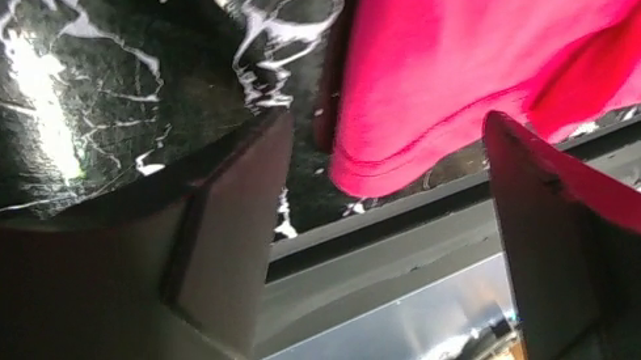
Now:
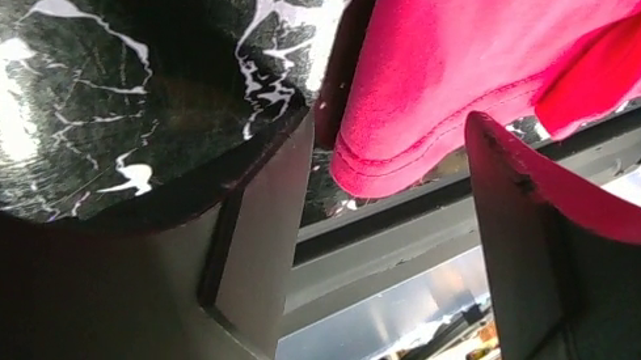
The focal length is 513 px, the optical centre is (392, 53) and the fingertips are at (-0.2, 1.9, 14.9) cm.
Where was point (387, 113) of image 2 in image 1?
[376, 118]
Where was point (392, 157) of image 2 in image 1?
[384, 159]
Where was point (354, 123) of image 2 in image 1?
[346, 127]
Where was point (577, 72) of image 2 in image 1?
[566, 80]
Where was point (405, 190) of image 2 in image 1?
[408, 194]
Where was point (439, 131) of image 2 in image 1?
[431, 135]
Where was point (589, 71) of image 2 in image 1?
[577, 78]
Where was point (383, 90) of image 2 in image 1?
[370, 97]
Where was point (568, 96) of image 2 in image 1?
[559, 103]
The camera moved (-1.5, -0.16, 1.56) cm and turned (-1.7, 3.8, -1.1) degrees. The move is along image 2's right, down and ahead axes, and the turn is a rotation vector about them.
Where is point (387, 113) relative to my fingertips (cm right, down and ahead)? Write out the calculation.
In image 1: (376, 118)
Lens distortion: small
With the camera's turn undone = (376, 118) rotated by (1.7, -3.8, 1.1) degrees = (341, 102)
Disparity in x = 341 - 387 = -46 px
Pixels from centre = 341 - 392 = -51 px
Depth = (focal length · move right - pixels from centre · move ahead) / disparity = (513 · (-1.5) - (-51) · 1.56) / (-46) = (-769.5 - (-79.56)) / (-46) = -689.94 / (-46) = 15.0 cm
Right of the camera = (x - centre x) · depth / focal length = (387 - 392) · 15.0 / 513 = -0.1 cm
Down from the camera = (y - centre y) · depth / focal length = (113 - 53) · 15.0 / 513 = 1.8 cm
From the fingertips = (right, down, depth) - fingertips = (-0.1, 1.8, 15.0) - (-0.2, 1.9, 14.9) = (0.1, -0.1, 0.1) cm
Between the fingers? yes
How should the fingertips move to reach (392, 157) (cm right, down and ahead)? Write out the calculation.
In image 1: (384, 159)
Lens distortion: small
With the camera's turn undone = (384, 159) rotated by (1.7, -3.8, 1.1) degrees = (348, 143)
Disparity in x = 348 - 392 = -44 px
Pixels from centre = 348 - 392 = -44 px
Depth = (focal length · move right - pixels from centre · move ahead) / disparity = (513 · (-1.5) - (-44) · 1.56) / (-44) = (-769.5 - (-68.64)) / (-44) = -700.86 / (-44) = 15.9 cm
Right of the camera = (x - centre x) · depth / focal length = (392 - 392) · 15.9 / 513 = 0.0 cm
Down from the camera = (y - centre y) · depth / focal length = (157 - 53) · 15.9 / 513 = 3.2 cm
From the fingertips = (right, down, depth) - fingertips = (0.0, 3.2, 15.9) - (-0.2, 1.9, 14.9) = (0.2, 1.3, 1.0) cm
Between the fingers? maybe
